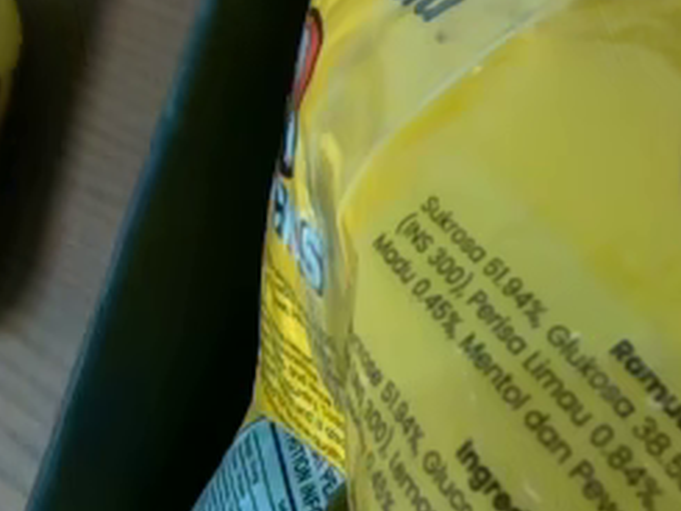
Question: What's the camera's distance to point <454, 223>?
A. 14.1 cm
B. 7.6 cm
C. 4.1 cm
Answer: B

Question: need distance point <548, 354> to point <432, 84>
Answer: 2.8 cm

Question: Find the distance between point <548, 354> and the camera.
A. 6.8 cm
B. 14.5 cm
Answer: A

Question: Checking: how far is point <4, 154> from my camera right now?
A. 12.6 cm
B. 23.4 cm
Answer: B

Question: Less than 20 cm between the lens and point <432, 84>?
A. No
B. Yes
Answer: B

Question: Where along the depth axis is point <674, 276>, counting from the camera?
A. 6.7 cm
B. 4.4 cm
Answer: A

